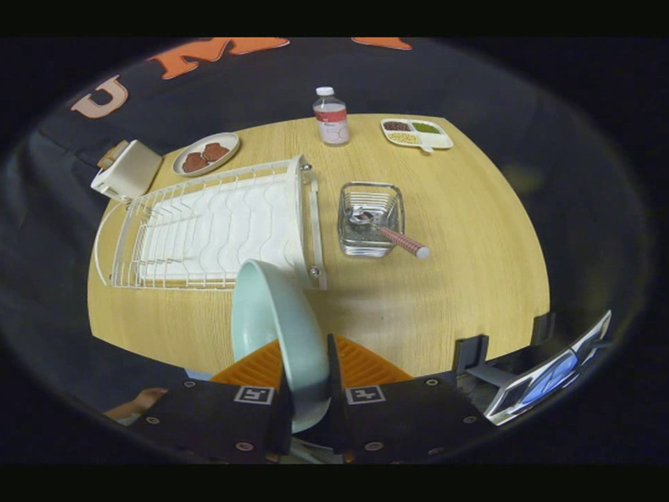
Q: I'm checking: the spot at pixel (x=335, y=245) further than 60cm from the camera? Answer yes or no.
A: No.
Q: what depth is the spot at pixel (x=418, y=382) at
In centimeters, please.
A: 7.4
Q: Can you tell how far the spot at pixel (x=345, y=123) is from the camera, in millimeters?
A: 388
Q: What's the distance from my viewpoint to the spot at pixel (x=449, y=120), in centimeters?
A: 52.4
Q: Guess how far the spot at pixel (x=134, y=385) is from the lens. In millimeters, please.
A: 592
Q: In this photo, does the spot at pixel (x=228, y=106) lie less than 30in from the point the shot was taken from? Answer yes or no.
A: Yes.
